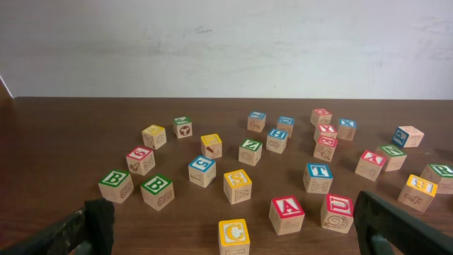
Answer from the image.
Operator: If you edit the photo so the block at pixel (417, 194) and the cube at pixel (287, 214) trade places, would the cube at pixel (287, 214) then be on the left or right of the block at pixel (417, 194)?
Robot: right
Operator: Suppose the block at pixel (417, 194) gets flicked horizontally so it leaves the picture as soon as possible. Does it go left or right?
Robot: right
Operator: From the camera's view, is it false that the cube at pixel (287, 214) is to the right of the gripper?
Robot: no
